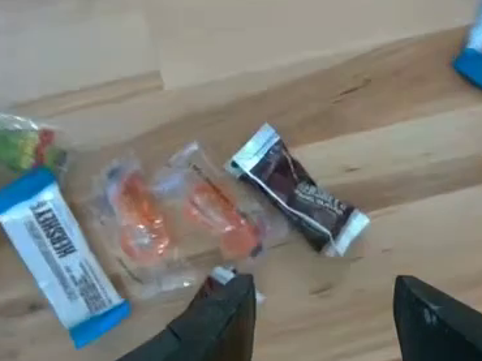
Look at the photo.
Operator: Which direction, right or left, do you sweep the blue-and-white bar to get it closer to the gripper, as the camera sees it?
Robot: right
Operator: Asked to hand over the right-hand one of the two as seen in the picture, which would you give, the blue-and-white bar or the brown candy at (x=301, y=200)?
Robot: the brown candy
